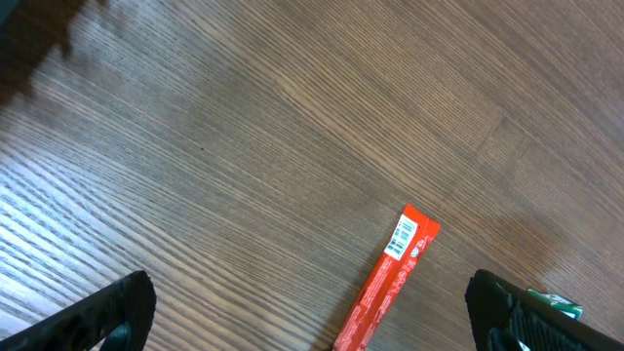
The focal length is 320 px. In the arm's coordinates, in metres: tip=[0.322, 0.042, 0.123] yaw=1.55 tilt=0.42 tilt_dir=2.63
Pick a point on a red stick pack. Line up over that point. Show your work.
Red stick pack: at (416, 229)
Where the gripper would land: (273, 205)
Error right in the image ≈ 0.114 m
Error up in the image ≈ -0.022 m
Image right, in the arm's axes = (cos(yaw), sin(yaw)) = (cos(1.55), sin(1.55)) = (0.021, 1.000)
Image up, in the arm's axes = (-sin(yaw), cos(yaw)) = (-1.000, 0.021)
Move = error right × image right + error up × image up = 0.114 × (0.021, 1.000) + (-0.022) × (-1.000, 0.021) = (0.024, 0.114) m
Target = tip + move = (0.322, 0.042) + (0.024, 0.114) = (0.346, 0.156) m
Distance to move = √(0.024² + 0.114²) = 0.116 m
Already lined up (within 0.02 m)? 0.116 ≥ 0.02, so no
